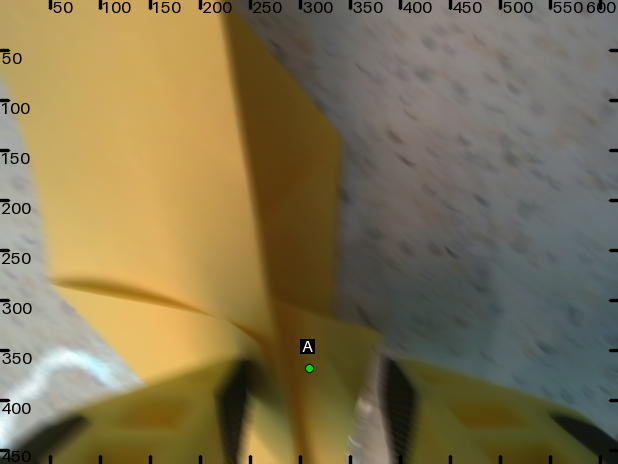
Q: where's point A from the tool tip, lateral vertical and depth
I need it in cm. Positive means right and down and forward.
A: (-0.2, -0.4, -0.1)
